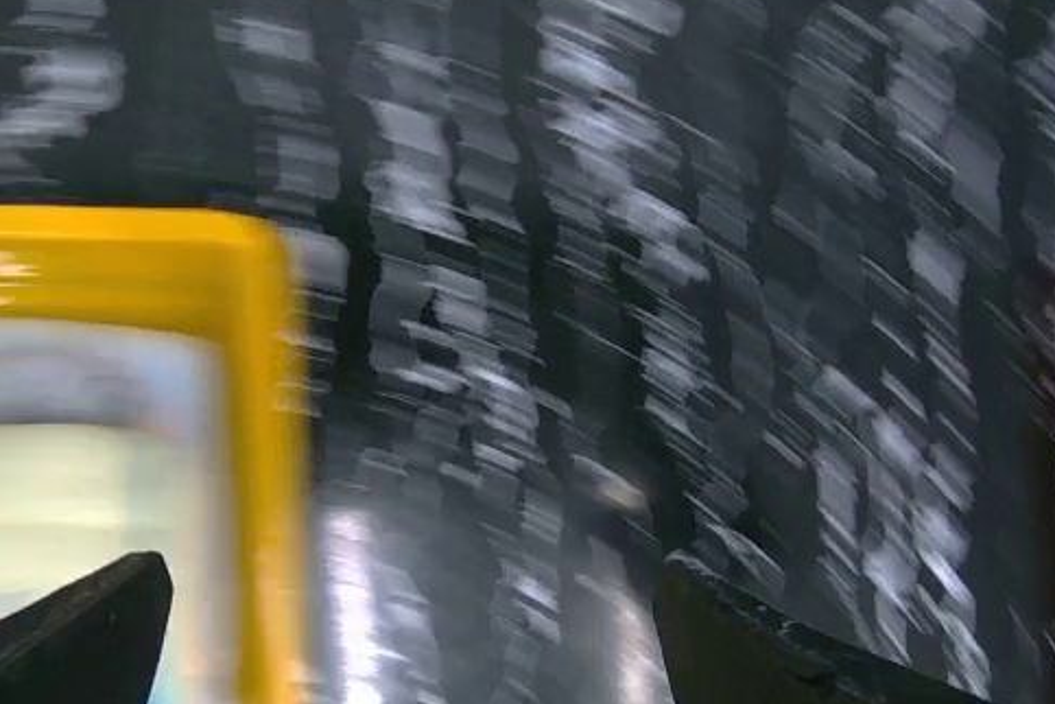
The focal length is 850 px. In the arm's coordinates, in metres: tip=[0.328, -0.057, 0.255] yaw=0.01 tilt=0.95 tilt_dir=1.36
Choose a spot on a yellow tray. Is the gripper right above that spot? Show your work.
Yellow tray: pixel (191, 274)
Going straight down, the gripper lands at: (267, 541)
Error right in the picture ≈ -0.031 m
Error up in the picture ≈ 0.107 m
Picture right, in the arm's axes = (cos(yaw), sin(yaw)) = (cos(0.01), sin(0.01)) = (1.000, 0.010)
Picture up, in the arm's axes = (-sin(yaw), cos(yaw)) = (-0.010, 1.000)
Move = error right × picture right + error up × picture up = -0.031 × (1.000, 0.010) + 0.107 × (-0.010, 1.000) = (-0.032, 0.107) m
Target = tip + move = (0.328, -0.057) + (-0.032, 0.107) = (0.296, 0.050) m
Distance to move = √((-0.032)² + 0.107²) = 0.112 m
Lined up (within 0.02 m)? 0.112 ≥ 0.02, so no
